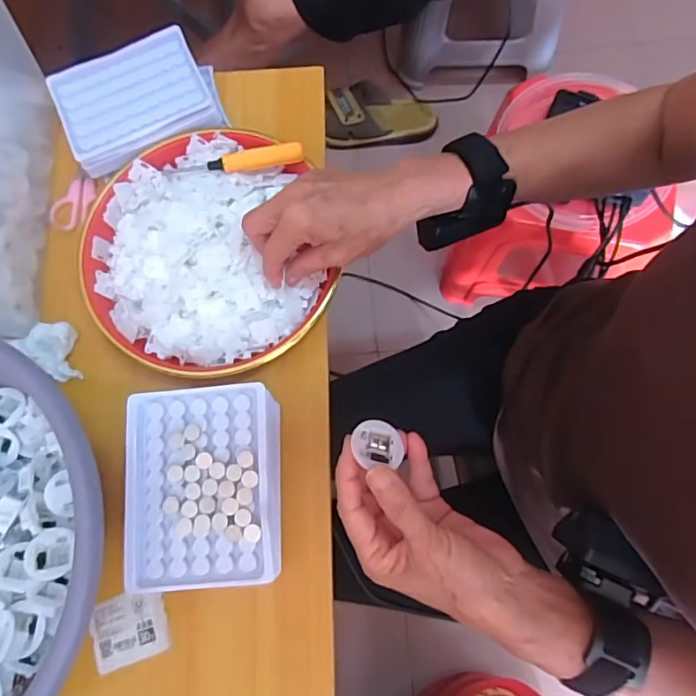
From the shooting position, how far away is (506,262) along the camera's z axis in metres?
0.821

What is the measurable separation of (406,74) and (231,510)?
3.230ft

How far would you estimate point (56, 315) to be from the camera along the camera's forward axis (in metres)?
0.531

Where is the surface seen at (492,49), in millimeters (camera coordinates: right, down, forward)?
(268, -553, 965)

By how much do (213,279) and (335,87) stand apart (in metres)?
0.733

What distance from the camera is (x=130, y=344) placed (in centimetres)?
42.3

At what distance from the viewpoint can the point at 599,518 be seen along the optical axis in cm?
31.5

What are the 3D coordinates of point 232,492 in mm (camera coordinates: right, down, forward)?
(-76, 95, 344)

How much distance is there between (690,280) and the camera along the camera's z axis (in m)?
0.245

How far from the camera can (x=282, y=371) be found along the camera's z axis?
428 mm

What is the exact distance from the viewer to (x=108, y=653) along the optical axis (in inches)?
15.24

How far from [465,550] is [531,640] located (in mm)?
57

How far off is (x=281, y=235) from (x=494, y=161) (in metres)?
0.155

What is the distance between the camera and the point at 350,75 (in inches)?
38.56

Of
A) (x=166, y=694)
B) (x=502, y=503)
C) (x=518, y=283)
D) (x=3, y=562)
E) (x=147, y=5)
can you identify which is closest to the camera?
(x=3, y=562)

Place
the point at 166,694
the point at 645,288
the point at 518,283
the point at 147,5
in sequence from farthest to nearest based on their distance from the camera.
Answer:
the point at 147,5, the point at 518,283, the point at 166,694, the point at 645,288

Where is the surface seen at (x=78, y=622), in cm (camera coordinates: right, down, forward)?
(-15.7, 16.0, 30.3)

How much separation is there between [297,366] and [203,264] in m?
0.111

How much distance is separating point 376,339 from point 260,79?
510 mm

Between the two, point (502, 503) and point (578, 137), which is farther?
point (502, 503)

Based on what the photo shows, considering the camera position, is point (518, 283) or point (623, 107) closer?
point (623, 107)

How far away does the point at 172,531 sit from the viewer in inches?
13.68

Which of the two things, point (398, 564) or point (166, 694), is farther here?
point (166, 694)
